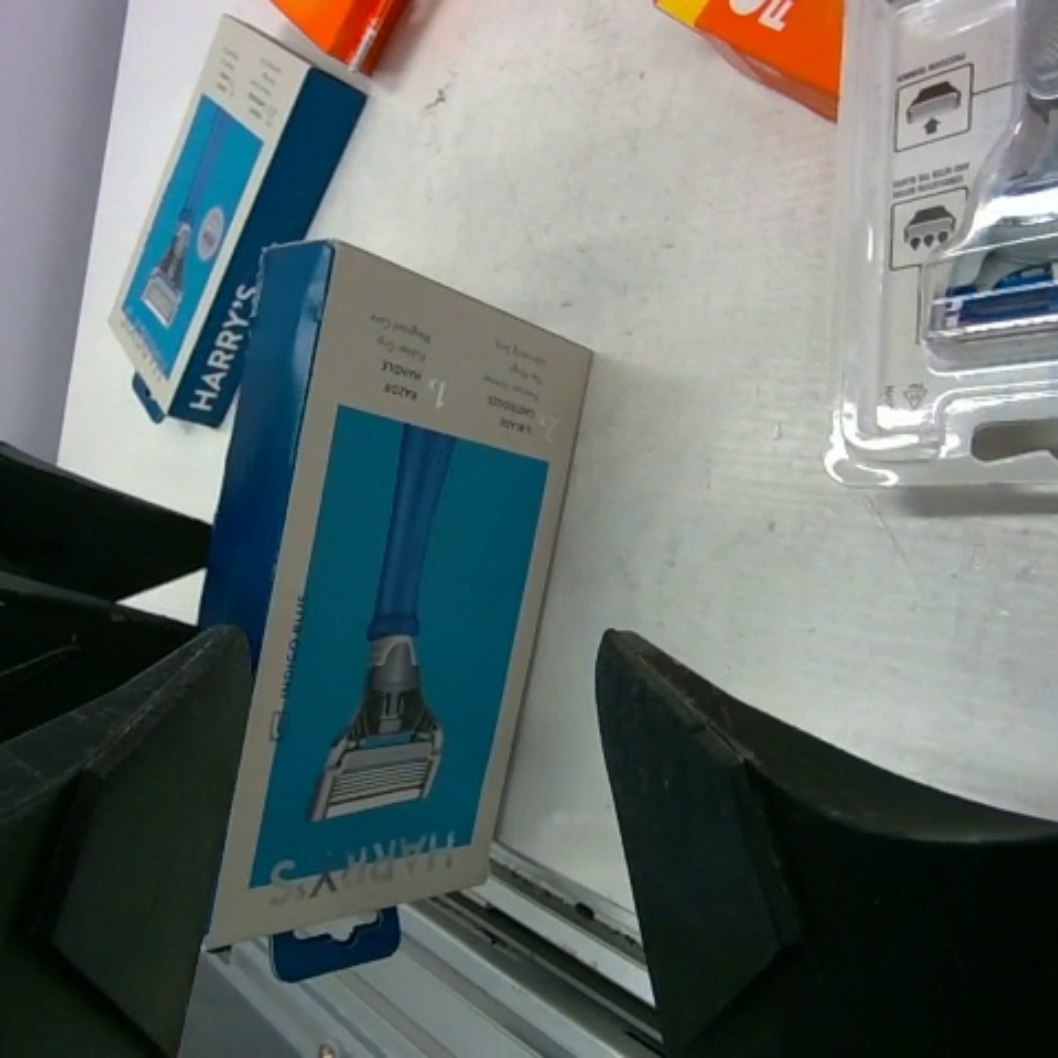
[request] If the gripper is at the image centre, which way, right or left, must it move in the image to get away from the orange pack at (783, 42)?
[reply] left
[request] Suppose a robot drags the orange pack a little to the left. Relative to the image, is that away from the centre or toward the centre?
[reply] toward the centre
